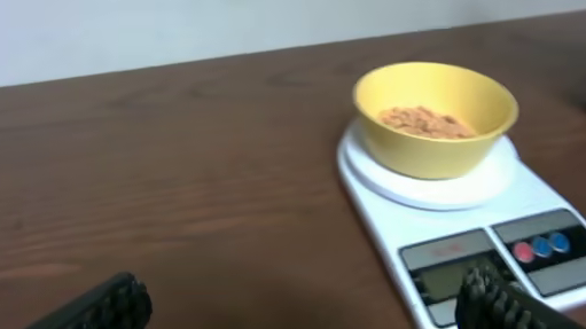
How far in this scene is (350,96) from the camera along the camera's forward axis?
0.456 metres

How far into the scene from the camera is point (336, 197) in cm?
31.8

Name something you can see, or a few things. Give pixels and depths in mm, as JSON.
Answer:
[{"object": "bowl", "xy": [436, 117], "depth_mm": 321}]

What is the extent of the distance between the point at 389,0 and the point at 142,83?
0.394 metres

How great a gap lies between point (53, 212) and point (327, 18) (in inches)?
17.76

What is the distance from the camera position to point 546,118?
1.340ft

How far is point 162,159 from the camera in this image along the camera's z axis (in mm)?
365

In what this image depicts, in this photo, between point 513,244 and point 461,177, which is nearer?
point 513,244

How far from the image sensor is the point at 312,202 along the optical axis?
0.314m

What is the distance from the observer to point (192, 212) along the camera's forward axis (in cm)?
30.7

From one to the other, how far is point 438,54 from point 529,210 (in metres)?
0.355

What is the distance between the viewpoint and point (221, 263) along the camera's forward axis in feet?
0.876

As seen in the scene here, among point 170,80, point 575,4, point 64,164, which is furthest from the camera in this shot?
point 575,4

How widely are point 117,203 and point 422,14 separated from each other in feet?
1.809

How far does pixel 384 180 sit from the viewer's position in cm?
28.1

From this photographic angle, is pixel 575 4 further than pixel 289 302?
Yes

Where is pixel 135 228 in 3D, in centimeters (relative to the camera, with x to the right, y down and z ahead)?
(-12.3, 5.0, 29.5)

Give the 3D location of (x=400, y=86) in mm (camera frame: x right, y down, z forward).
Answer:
(97, -70, 332)
